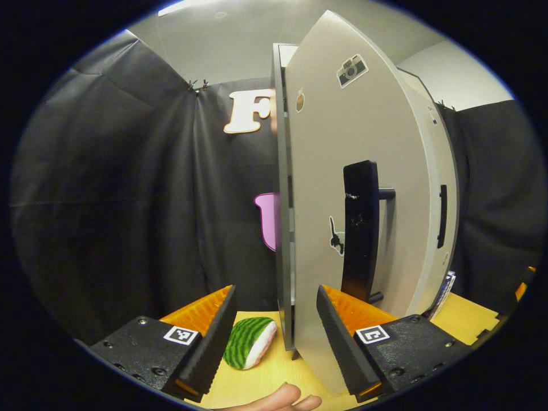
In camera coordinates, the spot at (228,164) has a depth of 31 inches.
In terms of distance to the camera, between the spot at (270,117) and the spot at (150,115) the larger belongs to the spot at (270,117).
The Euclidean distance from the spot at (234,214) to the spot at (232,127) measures 18 inches.
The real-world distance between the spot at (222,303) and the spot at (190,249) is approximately 28 inches.
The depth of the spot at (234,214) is 31 inches.
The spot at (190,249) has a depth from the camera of 28 inches.
